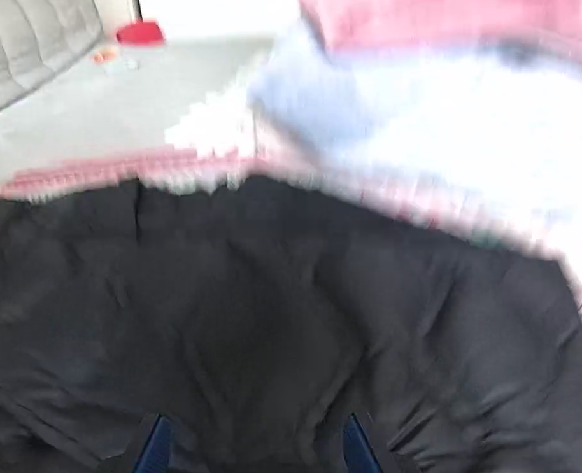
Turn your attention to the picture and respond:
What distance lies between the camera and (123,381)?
0.17m

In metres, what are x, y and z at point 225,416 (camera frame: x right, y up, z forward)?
(-0.029, -0.078, 0.159)

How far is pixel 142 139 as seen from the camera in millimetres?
482

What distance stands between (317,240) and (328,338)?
7.5cm

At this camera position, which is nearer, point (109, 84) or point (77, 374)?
point (77, 374)

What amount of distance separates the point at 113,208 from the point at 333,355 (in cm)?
24.9

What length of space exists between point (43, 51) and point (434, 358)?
1.17 meters

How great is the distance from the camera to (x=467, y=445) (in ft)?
0.47

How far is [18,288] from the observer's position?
219 millimetres

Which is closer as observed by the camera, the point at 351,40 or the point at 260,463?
the point at 260,463

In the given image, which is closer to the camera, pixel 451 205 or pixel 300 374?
pixel 300 374

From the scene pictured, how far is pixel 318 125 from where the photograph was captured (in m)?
0.31

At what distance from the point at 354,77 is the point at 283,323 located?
18.6 centimetres

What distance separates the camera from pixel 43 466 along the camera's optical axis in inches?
5.14

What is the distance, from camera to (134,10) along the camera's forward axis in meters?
1.50

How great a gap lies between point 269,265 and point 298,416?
0.10 meters

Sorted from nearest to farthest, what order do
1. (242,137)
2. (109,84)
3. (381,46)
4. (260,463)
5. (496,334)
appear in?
(260,463) → (496,334) → (381,46) → (242,137) → (109,84)

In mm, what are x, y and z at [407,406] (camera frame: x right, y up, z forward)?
(54, -74, 161)

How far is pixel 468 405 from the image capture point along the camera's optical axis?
0.522 feet

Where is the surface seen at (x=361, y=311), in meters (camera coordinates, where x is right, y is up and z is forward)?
(0.038, -0.039, 0.206)

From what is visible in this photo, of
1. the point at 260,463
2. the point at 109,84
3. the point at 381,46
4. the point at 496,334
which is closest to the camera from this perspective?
the point at 260,463

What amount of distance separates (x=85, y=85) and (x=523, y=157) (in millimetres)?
900

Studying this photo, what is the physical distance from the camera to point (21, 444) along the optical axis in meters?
0.14
